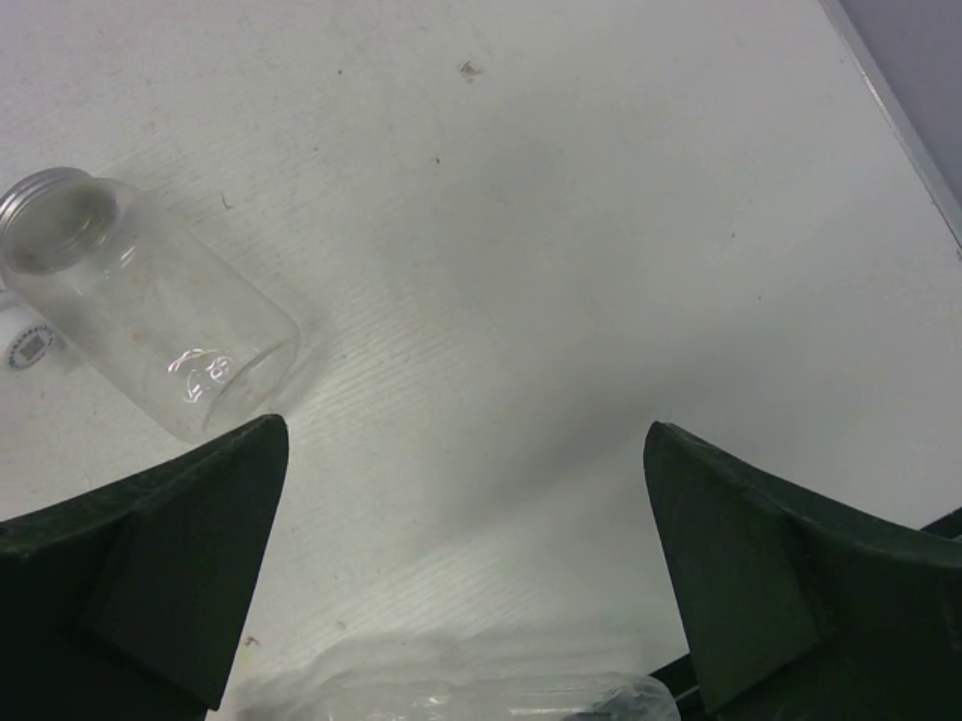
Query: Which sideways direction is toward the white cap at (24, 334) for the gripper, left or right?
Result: left
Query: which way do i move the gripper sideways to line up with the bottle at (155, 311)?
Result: left
